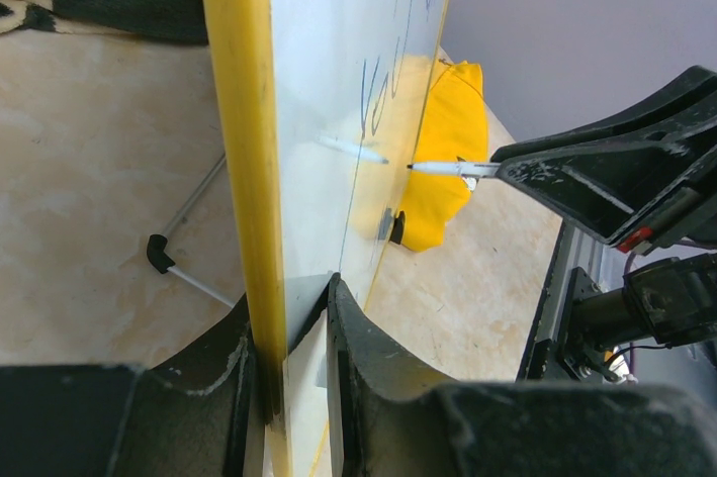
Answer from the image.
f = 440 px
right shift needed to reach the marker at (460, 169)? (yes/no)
yes

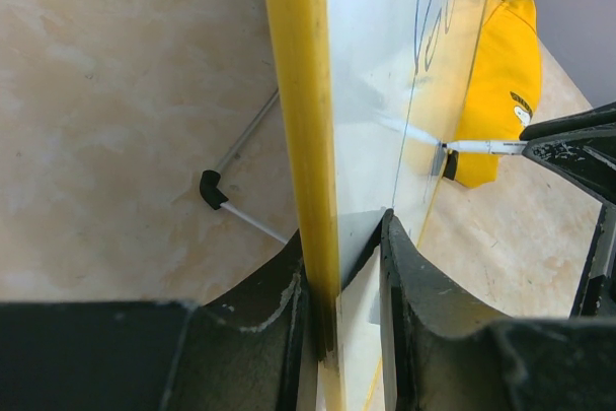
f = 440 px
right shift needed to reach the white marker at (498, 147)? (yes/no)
yes

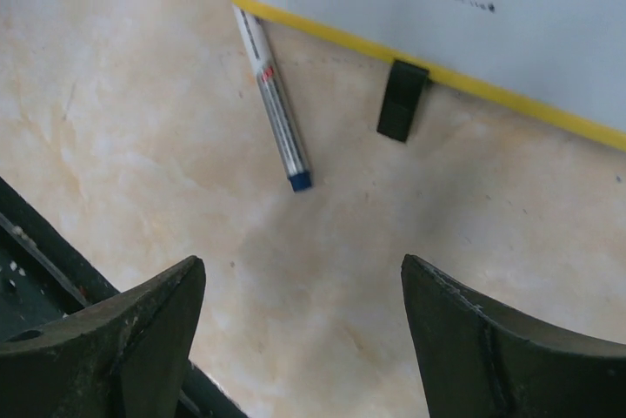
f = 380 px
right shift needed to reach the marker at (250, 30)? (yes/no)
no

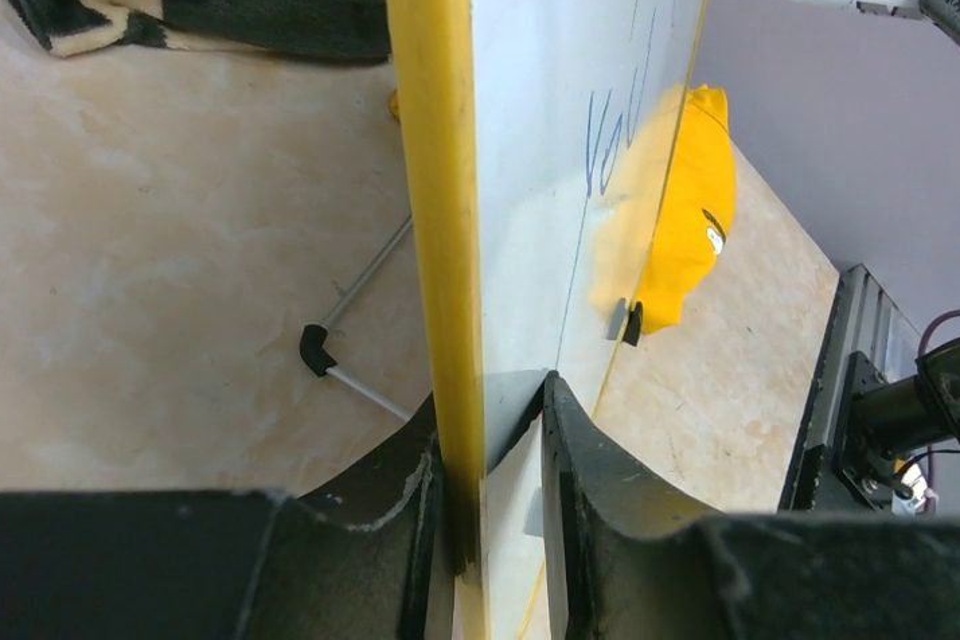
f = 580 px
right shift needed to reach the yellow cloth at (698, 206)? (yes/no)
yes

